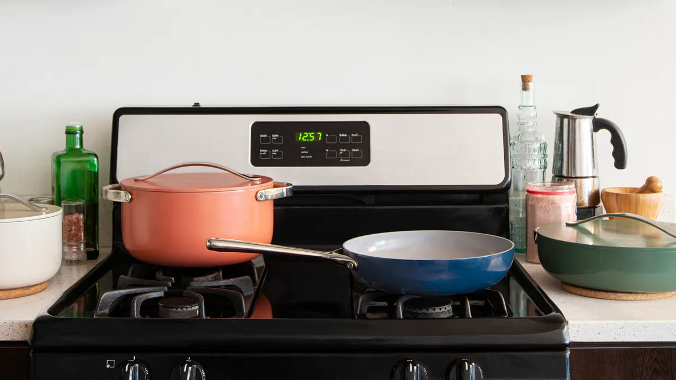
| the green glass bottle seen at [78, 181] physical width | 9 cm |
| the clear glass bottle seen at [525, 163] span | 35 cm |
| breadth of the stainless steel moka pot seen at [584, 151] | 14 cm |
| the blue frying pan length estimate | 47 cm |
